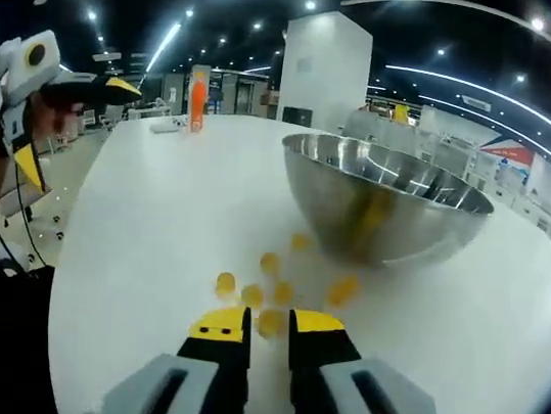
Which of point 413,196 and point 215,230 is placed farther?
point 215,230

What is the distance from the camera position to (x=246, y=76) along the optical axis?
5.22 meters

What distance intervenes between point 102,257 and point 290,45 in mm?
3781

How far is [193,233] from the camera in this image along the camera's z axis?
0.18m

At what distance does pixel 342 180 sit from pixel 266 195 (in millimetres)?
179

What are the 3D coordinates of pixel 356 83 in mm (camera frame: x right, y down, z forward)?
(1300, -1955, 2854)

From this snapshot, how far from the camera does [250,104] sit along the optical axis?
544.3 cm

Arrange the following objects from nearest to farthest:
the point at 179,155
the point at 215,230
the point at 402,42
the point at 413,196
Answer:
the point at 413,196 < the point at 215,230 < the point at 179,155 < the point at 402,42

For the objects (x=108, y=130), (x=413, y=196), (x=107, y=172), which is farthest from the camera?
(x=108, y=130)

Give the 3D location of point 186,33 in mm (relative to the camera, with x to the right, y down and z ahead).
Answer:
(-1971, -3932, 3379)

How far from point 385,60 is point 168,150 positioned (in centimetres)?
536.5

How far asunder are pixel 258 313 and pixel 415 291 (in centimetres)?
13.1

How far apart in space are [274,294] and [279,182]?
0.22 m

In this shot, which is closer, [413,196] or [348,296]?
[413,196]

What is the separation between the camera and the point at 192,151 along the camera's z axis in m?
0.45

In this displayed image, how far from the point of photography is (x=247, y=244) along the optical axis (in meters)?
0.18

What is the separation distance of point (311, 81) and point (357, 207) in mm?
3213

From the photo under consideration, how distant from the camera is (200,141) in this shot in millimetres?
565

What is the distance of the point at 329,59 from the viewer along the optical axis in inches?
94.86

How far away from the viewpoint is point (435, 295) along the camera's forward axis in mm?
138

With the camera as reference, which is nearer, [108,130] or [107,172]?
[107,172]

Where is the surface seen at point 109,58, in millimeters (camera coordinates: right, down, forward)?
(-4802, -4344, 3730)

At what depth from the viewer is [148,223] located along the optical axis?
185mm
